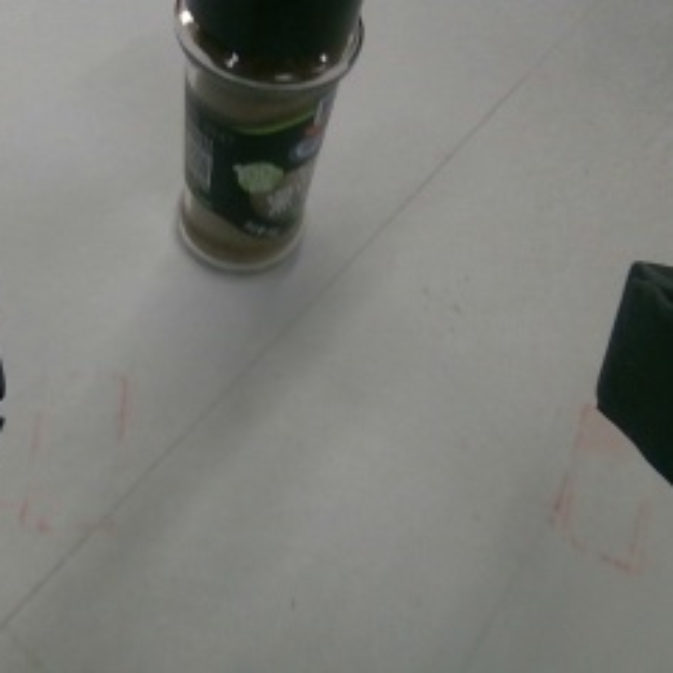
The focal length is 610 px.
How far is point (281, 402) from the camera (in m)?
0.176
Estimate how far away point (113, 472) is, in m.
0.161
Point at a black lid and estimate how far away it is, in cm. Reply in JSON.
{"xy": [273, 29], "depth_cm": 11.8}
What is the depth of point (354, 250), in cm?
20.4
